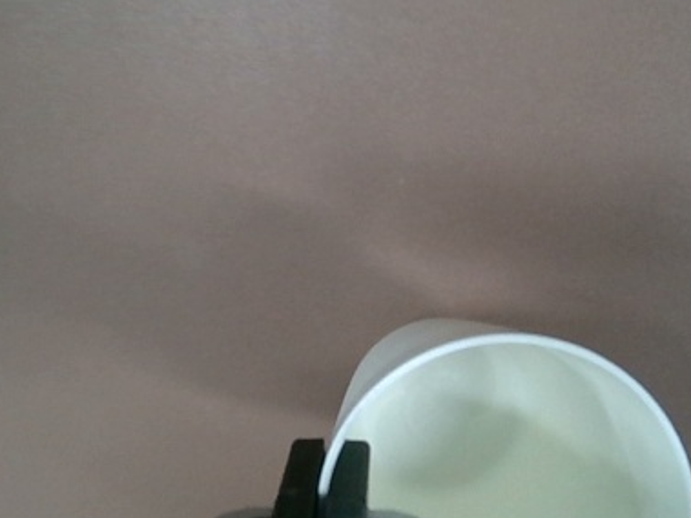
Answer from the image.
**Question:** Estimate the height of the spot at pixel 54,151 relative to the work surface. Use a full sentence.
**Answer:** Relative to the work surface, the height of the spot at pixel 54,151 is 0 mm.

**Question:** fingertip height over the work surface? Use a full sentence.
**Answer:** The fingertips are 93 mm off the work surface.

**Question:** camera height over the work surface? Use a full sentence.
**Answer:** The camera is 241 mm above the work surface.

